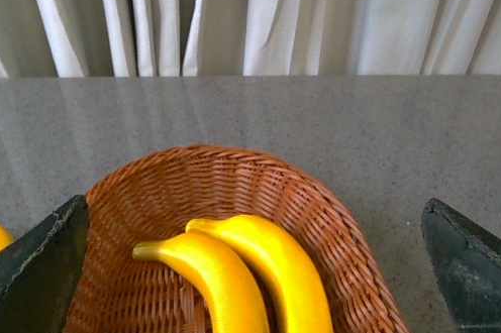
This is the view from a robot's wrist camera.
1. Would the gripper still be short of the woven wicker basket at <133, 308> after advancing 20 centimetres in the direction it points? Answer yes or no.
No
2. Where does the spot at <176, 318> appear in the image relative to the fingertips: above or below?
Below
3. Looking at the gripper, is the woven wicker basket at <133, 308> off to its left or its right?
left
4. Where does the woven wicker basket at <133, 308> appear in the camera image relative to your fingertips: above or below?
Below
